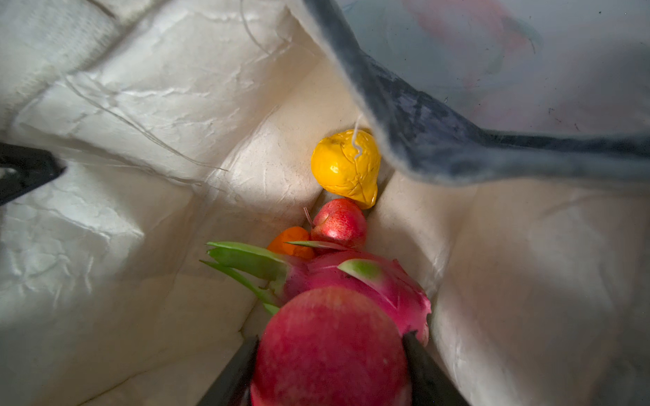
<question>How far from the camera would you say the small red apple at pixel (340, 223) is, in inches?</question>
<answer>8.5</answer>
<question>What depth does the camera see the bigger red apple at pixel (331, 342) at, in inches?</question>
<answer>2.6</answer>
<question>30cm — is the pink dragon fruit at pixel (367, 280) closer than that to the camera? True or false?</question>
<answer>True.</answer>
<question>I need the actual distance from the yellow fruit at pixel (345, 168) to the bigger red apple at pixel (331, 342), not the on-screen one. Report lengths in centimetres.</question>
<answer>15.8</answer>
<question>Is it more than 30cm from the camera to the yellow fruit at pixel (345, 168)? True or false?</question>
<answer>False.</answer>
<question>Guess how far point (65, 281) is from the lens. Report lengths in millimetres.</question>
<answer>136</answer>
